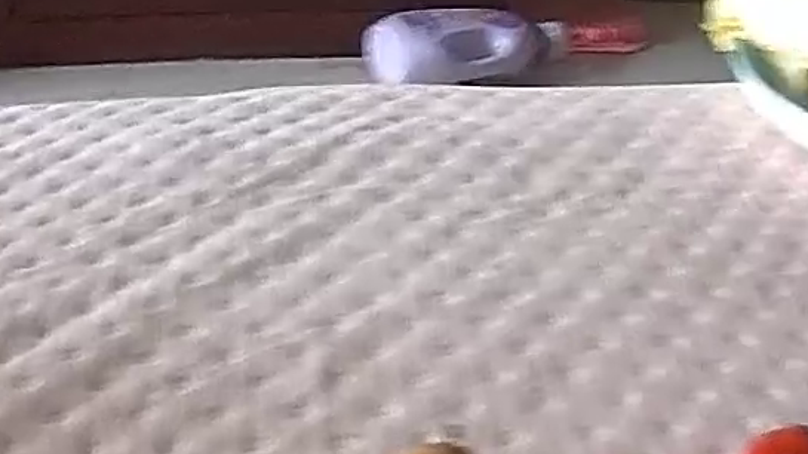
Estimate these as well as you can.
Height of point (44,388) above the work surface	0.00 m
